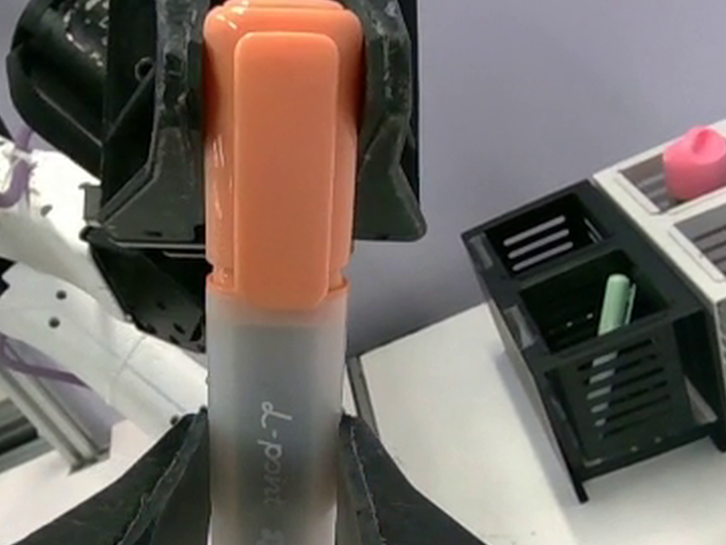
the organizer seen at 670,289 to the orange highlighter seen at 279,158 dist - 0.433m.
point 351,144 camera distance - 0.125m.
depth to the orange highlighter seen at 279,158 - 0.119m.
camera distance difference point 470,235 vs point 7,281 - 0.155m.
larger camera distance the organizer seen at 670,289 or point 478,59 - Point 478,59.
